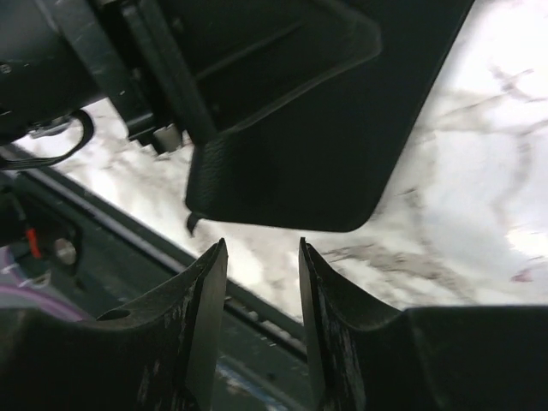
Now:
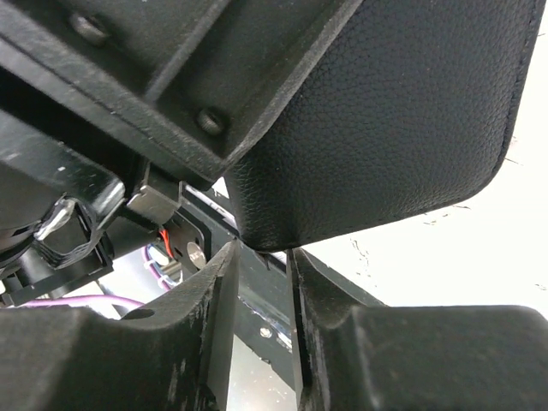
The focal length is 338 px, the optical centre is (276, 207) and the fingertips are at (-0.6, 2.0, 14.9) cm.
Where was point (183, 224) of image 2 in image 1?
[54, 222]
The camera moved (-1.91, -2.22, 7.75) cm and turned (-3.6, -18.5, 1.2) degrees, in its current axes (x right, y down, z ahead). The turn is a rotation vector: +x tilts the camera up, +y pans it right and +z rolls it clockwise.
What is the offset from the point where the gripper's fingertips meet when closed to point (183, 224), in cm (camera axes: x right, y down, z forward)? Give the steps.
Same point in image 1: (54, 222)
Lens distortion: small
Corrected for the turn = (54, 222) rotated by (3.6, 18.5, -1.2) degrees = (187, 203)
Parallax in y = 203 − 224 = -21 px
Pixels from centre = 203 − 207 = -4 px
Depth = (focal length × move down − pixels from centre × move ahead) / parallax = (338 × (-2.22) − (-4) × 7.75) / (-21) = (-750.36 − (-31)) / (-21) = -719.36 / (-21) = 34.3 cm
Right of the camera = (x − centre x) × depth / focal length = (183 − 276) × 34.3 / 338 = -9.4 cm
Down from the camera = (y − centre y) × depth / focal length = (224 − 207) × 34.3 / 338 = 1.7 cm
Offset = (right, down, depth) − fingertips = (-9.4, 1.7, 34.3) − (-0.6, 2.0, 14.9) = (-8.8, -0.3, 19.4) cm
Is that point where the fingertips would close? no
